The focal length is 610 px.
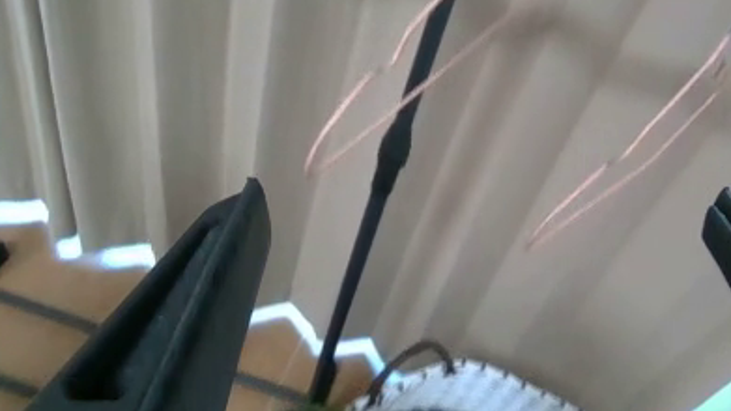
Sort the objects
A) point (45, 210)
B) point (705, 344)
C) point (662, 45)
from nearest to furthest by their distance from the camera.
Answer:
point (662, 45) → point (705, 344) → point (45, 210)

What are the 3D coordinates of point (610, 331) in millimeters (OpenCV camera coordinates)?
(499, 256, 1172)

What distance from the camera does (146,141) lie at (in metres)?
1.126

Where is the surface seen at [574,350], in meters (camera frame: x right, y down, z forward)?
(0.448, 0.308, 1.238)

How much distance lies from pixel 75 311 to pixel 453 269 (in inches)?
29.43

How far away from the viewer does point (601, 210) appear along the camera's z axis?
98.0cm

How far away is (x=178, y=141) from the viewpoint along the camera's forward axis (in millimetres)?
1072

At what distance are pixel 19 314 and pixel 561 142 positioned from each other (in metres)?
1.058

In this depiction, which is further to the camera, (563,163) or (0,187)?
(0,187)

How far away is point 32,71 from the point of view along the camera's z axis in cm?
107.8

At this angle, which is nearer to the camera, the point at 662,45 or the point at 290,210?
the point at 662,45

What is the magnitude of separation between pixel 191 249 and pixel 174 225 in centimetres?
113.2

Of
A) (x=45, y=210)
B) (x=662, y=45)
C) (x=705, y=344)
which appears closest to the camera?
(x=662, y=45)

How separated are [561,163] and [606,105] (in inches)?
4.81

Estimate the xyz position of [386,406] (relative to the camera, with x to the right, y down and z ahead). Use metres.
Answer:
(0.034, 0.302, 0.906)

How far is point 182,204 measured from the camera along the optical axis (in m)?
1.190

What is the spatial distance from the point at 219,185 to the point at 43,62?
1.085ft

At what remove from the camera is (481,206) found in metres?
1.036

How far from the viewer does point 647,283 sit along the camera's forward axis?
3.491 feet

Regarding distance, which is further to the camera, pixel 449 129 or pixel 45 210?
pixel 45 210

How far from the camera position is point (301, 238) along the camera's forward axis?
1196mm

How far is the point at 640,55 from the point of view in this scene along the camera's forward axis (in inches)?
31.26

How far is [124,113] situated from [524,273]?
75.8 centimetres
